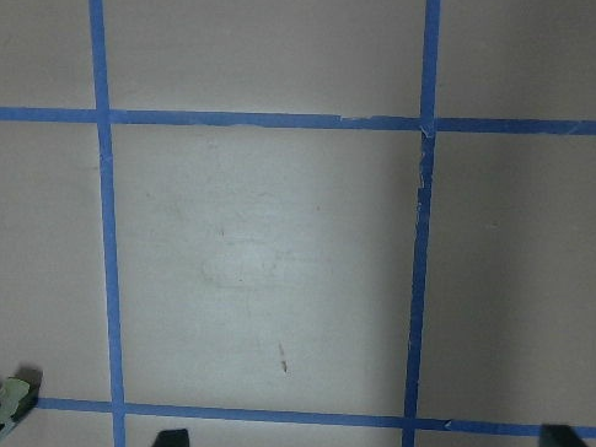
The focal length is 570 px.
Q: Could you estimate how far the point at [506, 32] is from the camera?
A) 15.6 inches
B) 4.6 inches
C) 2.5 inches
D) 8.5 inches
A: A
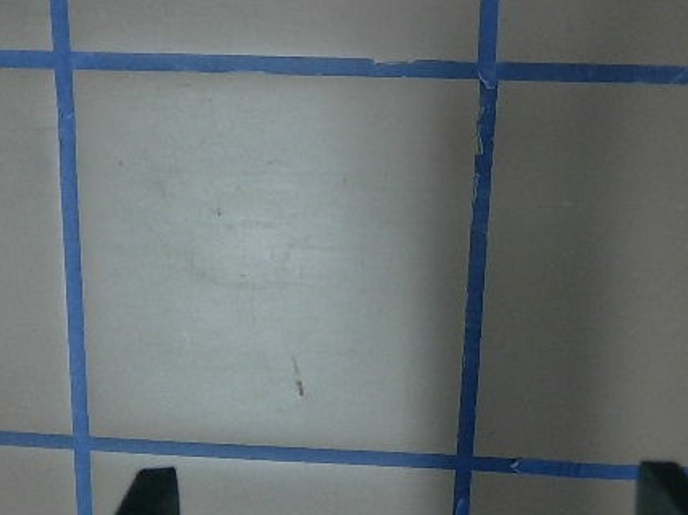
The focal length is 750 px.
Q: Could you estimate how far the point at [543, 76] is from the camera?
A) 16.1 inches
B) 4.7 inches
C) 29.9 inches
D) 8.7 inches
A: A
